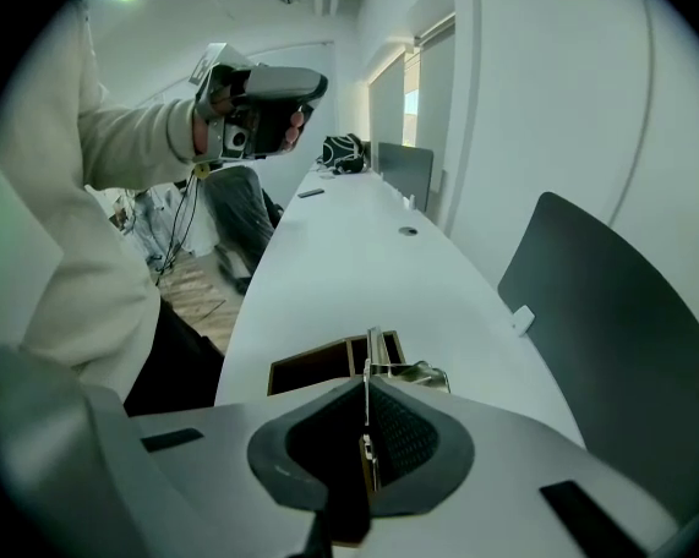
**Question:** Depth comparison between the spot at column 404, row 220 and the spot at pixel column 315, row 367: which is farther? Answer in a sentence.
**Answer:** Of the spot at column 404, row 220 and the spot at pixel column 315, row 367, the more distant from the viewpoint is the spot at column 404, row 220.

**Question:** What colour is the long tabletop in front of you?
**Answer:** The long tabletop is white.

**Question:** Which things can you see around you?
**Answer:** I can see a long desk, a divided wooden box, grey desk panels, a black-and-white patterned item, some cables, and a person with a hand-held device.

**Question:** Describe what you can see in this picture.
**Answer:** Your gripper is over a long desk near a divided wooden box, while a person in a pale top stands to the left holding up a hand-held device in a bright room.

